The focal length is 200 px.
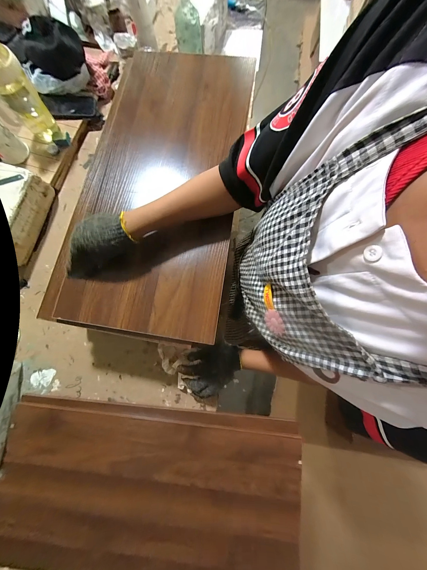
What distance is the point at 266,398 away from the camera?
1.267 meters

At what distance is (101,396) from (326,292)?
594 millimetres

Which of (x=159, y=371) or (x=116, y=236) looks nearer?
(x=116, y=236)

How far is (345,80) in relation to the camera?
0.173m

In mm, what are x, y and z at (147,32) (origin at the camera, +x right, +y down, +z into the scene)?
(-249, -949, 756)

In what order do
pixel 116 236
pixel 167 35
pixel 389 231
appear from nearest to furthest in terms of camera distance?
pixel 389 231
pixel 116 236
pixel 167 35

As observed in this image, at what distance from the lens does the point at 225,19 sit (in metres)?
0.794

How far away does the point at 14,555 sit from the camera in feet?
1.457

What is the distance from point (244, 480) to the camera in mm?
468

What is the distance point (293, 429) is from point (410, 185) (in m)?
0.549

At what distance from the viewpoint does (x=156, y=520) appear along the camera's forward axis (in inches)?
17.65

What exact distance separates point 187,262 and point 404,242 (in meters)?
0.322

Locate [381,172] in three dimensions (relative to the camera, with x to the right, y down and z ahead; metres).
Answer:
(0.128, -0.086, 0.154)

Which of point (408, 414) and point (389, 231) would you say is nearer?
point (389, 231)

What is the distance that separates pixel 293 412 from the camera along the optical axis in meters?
1.130

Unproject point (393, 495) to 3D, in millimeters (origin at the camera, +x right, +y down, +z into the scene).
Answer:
(1260, 1467, 1402)

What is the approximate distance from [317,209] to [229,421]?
0.512 meters

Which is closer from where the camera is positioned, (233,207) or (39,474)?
(233,207)

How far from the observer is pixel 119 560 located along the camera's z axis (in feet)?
1.407

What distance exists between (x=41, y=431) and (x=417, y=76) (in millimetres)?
836

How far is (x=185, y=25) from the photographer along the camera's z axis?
2.139 feet

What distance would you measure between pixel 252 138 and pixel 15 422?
807mm

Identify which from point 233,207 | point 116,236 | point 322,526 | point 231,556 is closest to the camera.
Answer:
point 116,236
